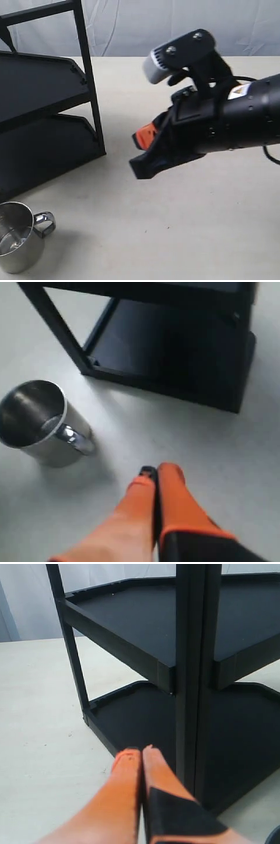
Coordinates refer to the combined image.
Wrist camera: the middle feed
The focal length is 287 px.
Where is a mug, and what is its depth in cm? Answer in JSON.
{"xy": [35, 422], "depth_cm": 37.9}
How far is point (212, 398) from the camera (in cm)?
35.0
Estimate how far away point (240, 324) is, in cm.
22.4
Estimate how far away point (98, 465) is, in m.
0.35
